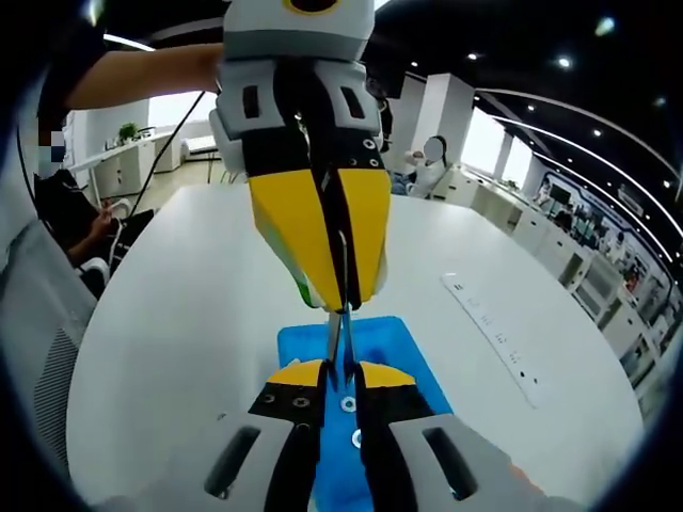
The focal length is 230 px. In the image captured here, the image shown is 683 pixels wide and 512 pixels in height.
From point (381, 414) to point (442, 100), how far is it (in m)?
4.158

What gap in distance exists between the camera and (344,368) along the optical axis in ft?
0.318

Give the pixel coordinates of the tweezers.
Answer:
(333, 337)

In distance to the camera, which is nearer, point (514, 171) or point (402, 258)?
point (402, 258)

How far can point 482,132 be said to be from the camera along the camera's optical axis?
3.670 metres

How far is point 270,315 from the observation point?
0.252 meters

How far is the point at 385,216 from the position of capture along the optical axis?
7.7 centimetres

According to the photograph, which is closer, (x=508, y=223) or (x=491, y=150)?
(x=508, y=223)

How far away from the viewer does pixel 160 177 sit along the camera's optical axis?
2490mm

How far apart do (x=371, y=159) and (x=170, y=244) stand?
389 mm

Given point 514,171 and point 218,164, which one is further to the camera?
point 514,171

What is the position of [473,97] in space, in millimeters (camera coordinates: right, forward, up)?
(2327, 2743, 2912)

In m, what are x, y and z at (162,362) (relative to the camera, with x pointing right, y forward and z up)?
(-0.187, 0.158, -0.106)

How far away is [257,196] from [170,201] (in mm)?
578

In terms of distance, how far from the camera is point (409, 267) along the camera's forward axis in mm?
399

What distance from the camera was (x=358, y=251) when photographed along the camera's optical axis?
0.238 ft

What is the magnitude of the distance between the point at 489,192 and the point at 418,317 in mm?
2820

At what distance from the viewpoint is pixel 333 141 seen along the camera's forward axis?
7.9cm
